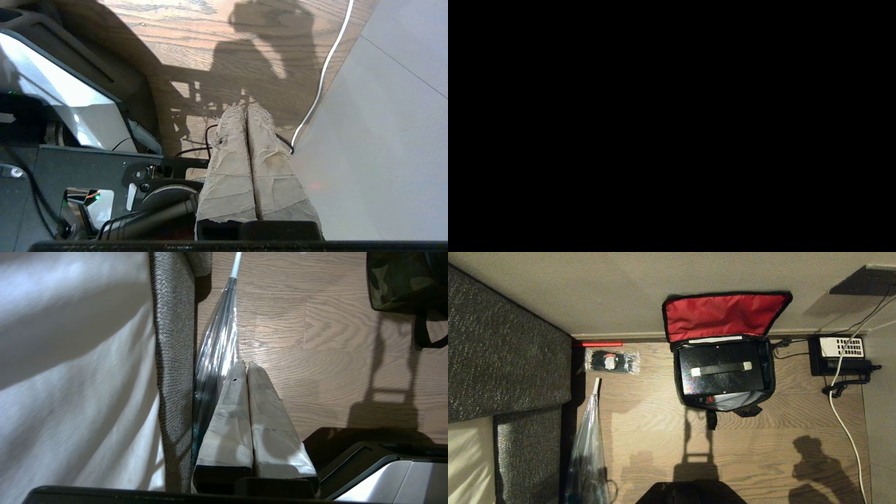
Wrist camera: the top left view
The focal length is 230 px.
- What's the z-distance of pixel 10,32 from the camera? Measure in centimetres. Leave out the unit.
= 26.6
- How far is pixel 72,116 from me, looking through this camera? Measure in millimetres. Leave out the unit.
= 352
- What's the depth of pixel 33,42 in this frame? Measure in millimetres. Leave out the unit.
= 280
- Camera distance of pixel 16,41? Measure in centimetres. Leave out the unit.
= 27.2
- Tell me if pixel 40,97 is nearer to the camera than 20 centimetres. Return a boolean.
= False
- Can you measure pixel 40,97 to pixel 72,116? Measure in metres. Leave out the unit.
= 0.048
